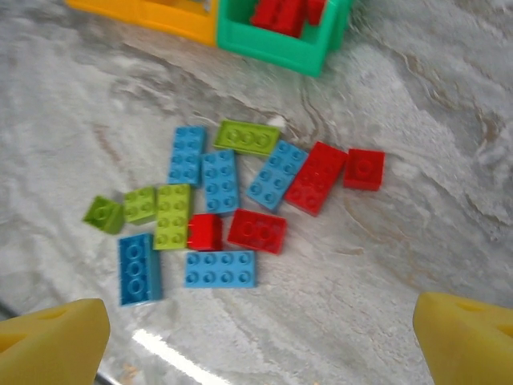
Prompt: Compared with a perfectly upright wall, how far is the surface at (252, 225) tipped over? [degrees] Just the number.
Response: 84

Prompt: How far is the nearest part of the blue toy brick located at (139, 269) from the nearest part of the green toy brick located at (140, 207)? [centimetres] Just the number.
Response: 1.3

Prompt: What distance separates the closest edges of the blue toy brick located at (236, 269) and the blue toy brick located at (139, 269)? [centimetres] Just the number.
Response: 3.1

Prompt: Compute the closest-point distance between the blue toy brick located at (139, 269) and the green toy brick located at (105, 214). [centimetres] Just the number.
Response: 1.7

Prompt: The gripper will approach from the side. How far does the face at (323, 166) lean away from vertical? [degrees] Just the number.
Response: 89

